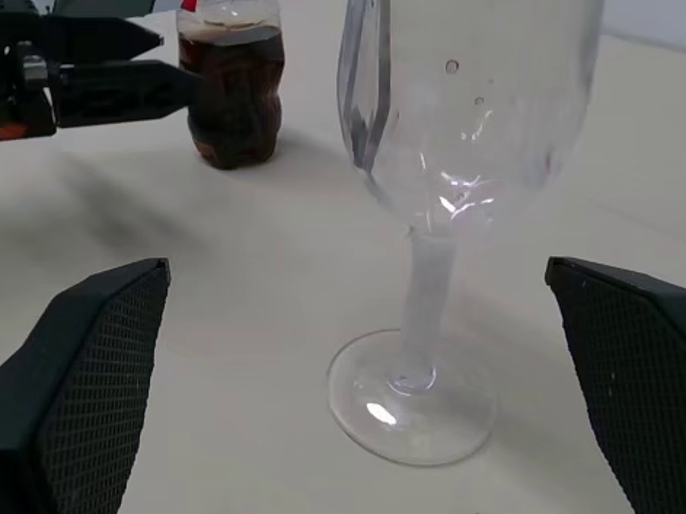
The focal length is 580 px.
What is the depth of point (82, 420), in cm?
6.6
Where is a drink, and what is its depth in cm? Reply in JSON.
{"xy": [235, 120], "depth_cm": 38.8}
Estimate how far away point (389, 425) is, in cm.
23.5
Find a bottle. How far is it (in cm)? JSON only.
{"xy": [230, 42], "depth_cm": 36.0}
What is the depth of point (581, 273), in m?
0.093
